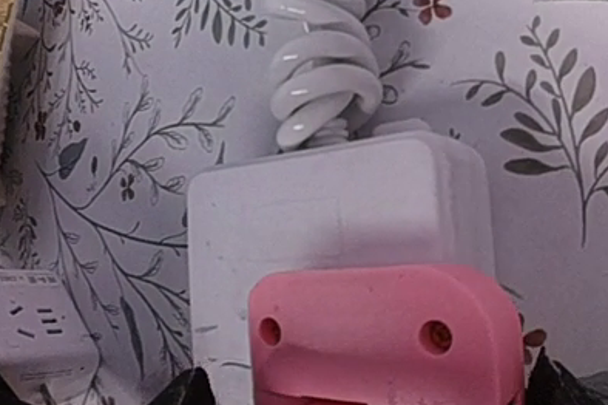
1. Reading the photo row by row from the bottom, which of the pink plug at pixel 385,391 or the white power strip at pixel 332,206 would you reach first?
the pink plug
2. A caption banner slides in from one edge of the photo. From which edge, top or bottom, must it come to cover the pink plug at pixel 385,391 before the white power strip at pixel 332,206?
bottom
